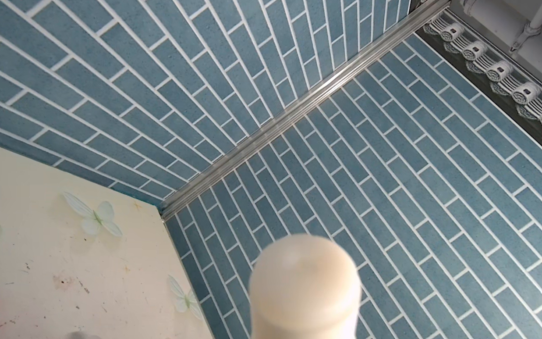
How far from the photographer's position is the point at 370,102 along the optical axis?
0.773m

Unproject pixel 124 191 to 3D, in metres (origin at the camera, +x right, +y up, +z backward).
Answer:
(-0.344, -0.053, -0.737)

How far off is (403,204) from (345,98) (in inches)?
12.19

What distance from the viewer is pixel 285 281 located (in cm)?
5.6

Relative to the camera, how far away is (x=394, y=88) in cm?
76.6

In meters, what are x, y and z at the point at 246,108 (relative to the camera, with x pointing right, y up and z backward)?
(-0.057, 0.133, -0.742)

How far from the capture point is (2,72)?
1.462 feet

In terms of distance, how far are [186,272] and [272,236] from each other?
247 millimetres

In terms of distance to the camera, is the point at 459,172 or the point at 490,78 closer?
the point at 459,172

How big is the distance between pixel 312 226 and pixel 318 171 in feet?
0.439

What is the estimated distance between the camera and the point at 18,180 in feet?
1.565

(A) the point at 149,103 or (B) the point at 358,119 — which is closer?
(A) the point at 149,103

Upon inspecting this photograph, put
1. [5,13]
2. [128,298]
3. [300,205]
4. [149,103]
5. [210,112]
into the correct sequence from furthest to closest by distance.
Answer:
[300,205] > [210,112] > [149,103] > [128,298] > [5,13]

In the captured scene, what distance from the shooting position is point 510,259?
55.4cm

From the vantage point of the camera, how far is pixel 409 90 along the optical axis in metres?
0.751

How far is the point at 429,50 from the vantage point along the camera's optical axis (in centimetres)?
77.3

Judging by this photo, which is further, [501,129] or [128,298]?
[501,129]

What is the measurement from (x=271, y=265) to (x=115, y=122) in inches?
23.92

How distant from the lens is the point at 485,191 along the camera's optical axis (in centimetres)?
61.1

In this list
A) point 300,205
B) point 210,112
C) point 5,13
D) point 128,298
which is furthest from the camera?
point 300,205

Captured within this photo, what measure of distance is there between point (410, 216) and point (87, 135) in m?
0.676

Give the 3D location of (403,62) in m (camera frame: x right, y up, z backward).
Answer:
(0.359, 0.264, -0.783)

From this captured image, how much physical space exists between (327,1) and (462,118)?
0.407 meters
